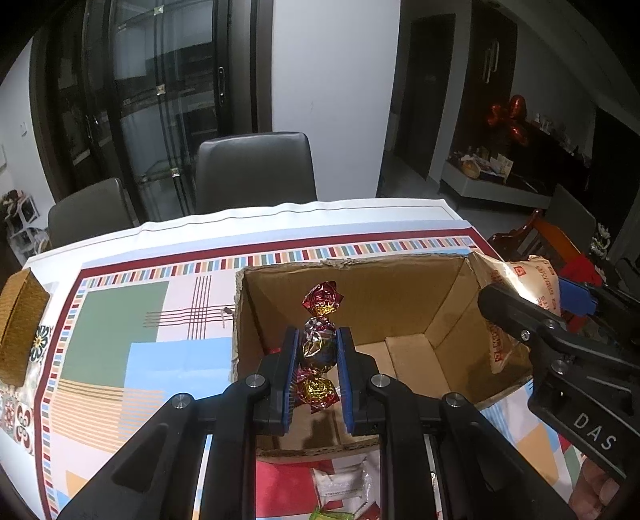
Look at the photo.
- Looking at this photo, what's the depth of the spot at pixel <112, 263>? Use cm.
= 40.5
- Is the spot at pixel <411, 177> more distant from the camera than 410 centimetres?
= no
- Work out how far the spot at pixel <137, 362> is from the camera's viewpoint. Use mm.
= 266
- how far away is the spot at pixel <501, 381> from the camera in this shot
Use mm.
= 172
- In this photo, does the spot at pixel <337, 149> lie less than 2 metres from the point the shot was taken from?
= yes
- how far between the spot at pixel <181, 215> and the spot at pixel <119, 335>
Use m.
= 1.326
